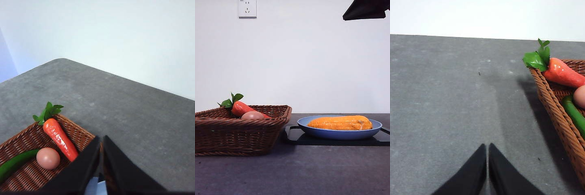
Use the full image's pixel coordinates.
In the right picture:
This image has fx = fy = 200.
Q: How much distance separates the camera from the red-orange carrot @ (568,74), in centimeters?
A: 36.5 centimeters
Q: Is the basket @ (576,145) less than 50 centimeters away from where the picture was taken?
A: yes
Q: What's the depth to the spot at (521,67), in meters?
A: 0.525 meters
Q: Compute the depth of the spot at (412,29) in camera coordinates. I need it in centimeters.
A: 69.3 centimeters
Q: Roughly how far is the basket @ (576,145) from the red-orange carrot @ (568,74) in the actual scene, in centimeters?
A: 18.8 centimeters
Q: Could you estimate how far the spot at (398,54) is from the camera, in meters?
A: 0.548 meters
